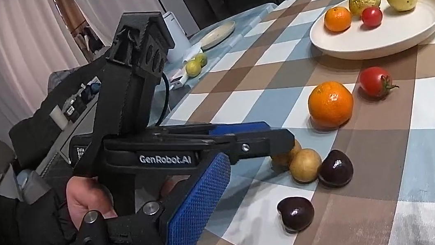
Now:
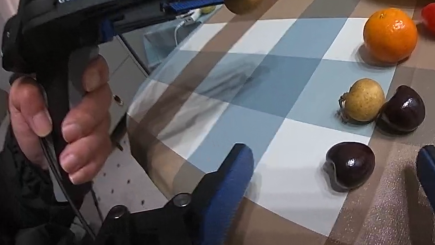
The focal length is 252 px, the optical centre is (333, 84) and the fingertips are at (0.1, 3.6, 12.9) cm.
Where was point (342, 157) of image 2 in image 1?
[287, 208]
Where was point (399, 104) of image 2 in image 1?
[329, 166]
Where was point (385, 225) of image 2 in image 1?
out of view
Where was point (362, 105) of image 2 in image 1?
[300, 170]
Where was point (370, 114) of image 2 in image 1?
[308, 176]
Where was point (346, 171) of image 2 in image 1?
[291, 218]
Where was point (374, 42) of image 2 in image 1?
[314, 114]
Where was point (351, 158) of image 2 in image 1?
[295, 209]
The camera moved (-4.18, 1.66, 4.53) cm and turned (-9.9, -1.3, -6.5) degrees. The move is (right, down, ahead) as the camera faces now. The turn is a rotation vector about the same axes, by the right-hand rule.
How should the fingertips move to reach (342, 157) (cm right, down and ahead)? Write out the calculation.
Same point in image 1: (287, 208)
Lens distortion: too large to triangulate
Estimated depth ≈ 12.4 cm
Right of the camera = (x - centre x) × depth / focal length = (342 - 333) × 12.4 / 252 = 0.4 cm
Down from the camera = (y - centre y) × depth / focal length = (157 - 84) × 12.4 / 252 = 3.6 cm
Offset = (right, down, depth) - fingertips = (0.4, 3.6, 12.4) - (0.1, 3.6, 12.9) = (0.3, 0.0, -0.5) cm
Is that point where the fingertips would close? yes
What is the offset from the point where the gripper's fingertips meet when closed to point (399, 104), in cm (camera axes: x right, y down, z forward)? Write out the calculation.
Same point in image 1: (329, 166)
Lens distortion: small
With the camera's turn undone = (329, 166) rotated by (9.9, 1.3, 6.5) degrees = (328, 119)
Parallax in x = 328 - 399 = -71 px
Pixels from centre = 328 - 333 = -5 px
Depth = (focal length × move right - pixels from centre × move ahead) / parallax = (252 × (-4.18) - (-5) × 4.53) / (-71) = (-1053.36 - (-22.65)) / (-71) = -1030.71 / (-71) = 14.5 cm
Right of the camera = (x - centre x) × depth / focal length = (399 - 333) × 14.5 / 252 = 3.8 cm
Down from the camera = (y - centre y) × depth / focal length = (104 - 84) × 14.5 / 252 = 1.2 cm
Offset = (right, down, depth) - fingertips = (3.8, 1.2, 14.5) - (0.1, 3.6, 12.9) = (3.7, -2.4, 1.6) cm
Is that point where the fingertips would close? no
